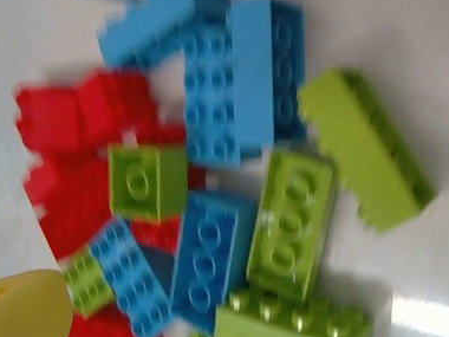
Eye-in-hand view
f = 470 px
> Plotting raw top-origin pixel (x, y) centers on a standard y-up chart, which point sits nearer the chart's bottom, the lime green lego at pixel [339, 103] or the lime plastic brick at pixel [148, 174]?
The lime green lego
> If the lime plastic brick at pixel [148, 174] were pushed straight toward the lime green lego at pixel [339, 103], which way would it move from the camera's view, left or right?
Right
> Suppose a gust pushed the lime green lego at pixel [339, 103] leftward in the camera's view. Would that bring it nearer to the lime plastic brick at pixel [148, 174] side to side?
Yes
